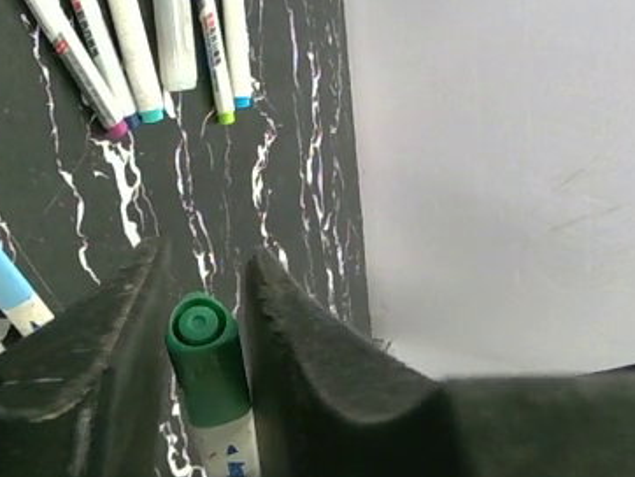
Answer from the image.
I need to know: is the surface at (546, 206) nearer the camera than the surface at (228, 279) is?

nope

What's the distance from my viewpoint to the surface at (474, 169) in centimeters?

approx. 69.9 centimetres

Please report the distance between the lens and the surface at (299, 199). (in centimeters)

approx. 54.2 centimetres

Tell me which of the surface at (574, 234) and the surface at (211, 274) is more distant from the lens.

the surface at (574, 234)

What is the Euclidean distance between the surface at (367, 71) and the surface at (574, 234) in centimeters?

approx. 25.1 centimetres

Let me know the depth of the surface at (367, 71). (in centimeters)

approx. 69.2 centimetres

